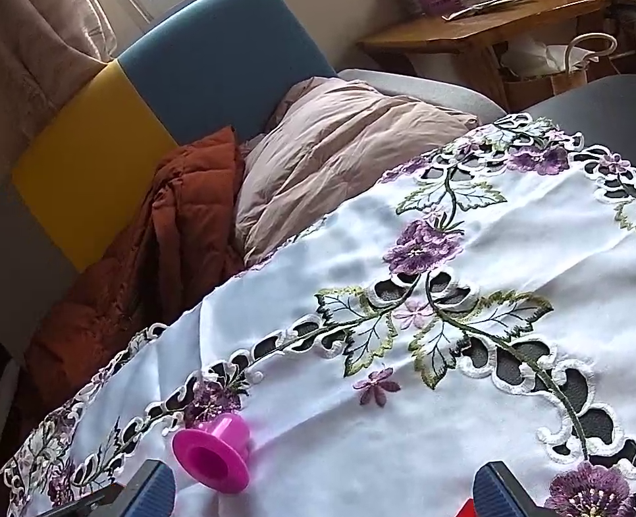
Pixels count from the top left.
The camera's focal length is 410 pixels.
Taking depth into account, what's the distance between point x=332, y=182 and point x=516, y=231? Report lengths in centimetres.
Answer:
26.6 cm.
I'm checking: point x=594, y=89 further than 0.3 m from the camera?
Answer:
Yep.
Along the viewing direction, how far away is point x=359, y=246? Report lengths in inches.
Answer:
13.8 in.
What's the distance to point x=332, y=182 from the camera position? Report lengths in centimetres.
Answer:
49.7 cm.
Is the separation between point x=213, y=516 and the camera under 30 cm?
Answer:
Yep.
